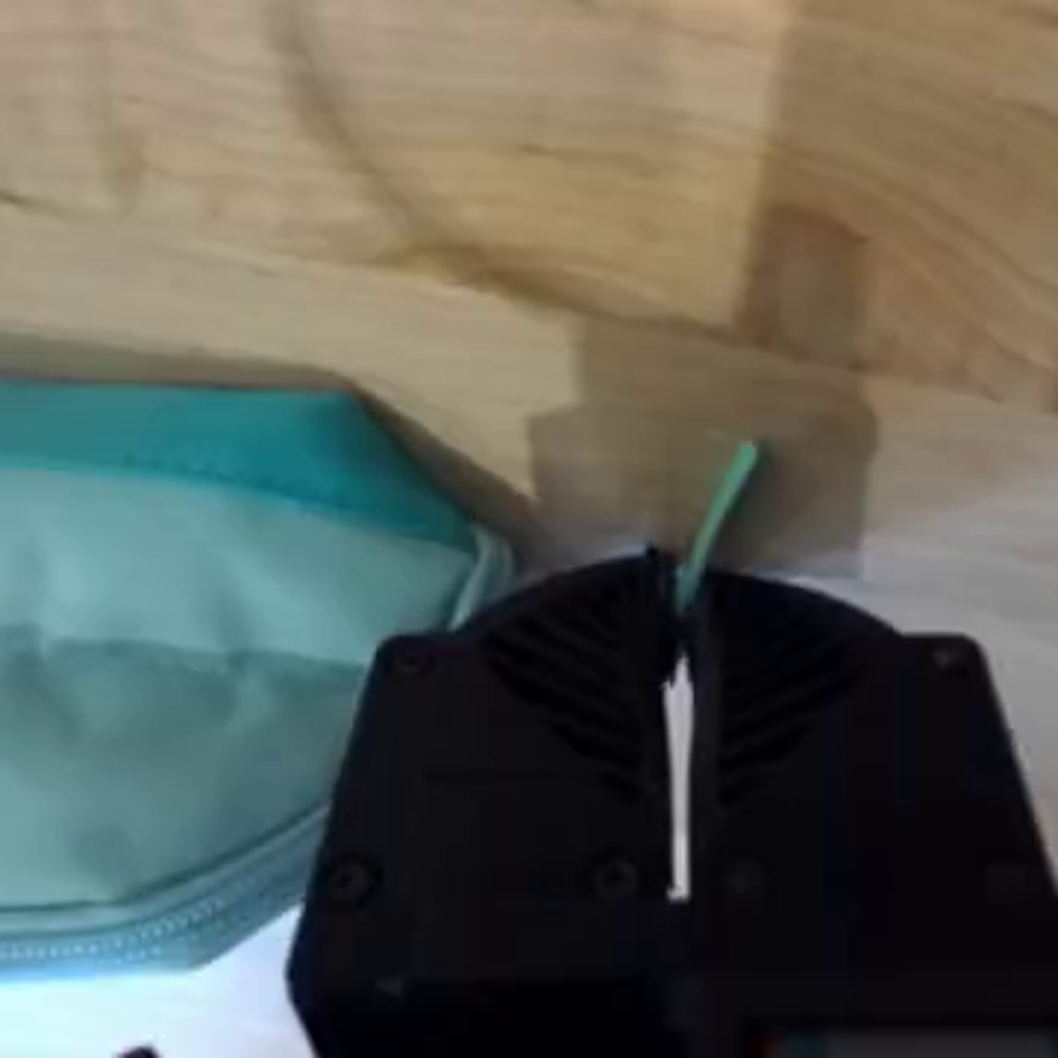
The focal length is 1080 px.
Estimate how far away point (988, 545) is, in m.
0.19
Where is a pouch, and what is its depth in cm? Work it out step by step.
Location: (42, 692)
Endpoints: (114, 386), (114, 968)
Size in the image = 968 - 386 = 582 px
Physical size ≈ 10.0 cm
Depth = focal length × physical size / size in the image = 1080 × 10.0 / 582 = 18.6 cm
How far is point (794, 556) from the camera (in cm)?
20.2
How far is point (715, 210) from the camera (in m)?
0.16
